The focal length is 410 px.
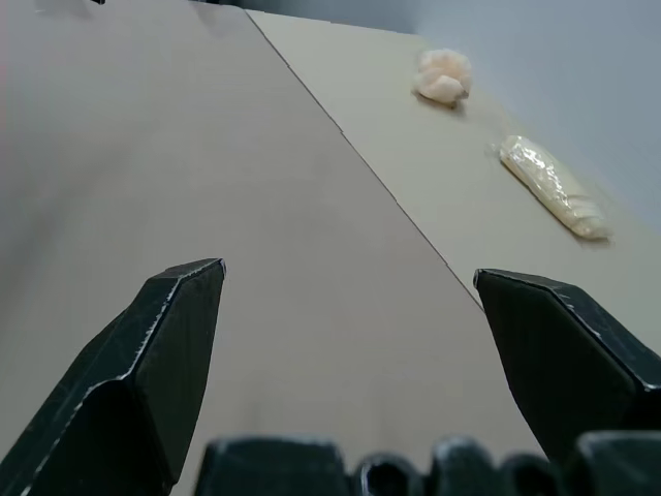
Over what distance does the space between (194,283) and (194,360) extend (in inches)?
0.58

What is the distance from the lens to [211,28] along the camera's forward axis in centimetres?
57.5

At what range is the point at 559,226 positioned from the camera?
0.493 m

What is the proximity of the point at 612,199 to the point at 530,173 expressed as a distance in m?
0.166

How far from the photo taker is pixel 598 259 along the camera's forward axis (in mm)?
472

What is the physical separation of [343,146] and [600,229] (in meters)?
0.315

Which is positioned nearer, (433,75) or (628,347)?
(628,347)

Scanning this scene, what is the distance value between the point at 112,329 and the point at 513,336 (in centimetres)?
7.6

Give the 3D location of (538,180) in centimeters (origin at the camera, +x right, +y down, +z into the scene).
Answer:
(26.5, -7.8, 51.2)

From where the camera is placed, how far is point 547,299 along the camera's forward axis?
0.073 metres

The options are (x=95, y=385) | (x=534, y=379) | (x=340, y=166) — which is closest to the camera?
(x=95, y=385)

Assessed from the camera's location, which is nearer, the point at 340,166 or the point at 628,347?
the point at 628,347

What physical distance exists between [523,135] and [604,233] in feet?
0.793

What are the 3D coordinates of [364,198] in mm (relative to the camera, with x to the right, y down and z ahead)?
(36, -43, 404)

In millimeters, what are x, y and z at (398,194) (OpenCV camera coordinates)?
(74, -50, 430)

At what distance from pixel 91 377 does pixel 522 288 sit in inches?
3.01

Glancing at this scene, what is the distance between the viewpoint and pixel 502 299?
0.294 ft

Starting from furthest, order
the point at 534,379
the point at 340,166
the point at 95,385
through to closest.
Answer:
the point at 340,166 → the point at 534,379 → the point at 95,385

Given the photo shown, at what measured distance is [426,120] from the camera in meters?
0.589

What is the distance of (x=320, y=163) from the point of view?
42.3cm

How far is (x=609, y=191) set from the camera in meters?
0.583

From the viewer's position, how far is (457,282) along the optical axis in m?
0.359

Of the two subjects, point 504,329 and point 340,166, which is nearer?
point 504,329
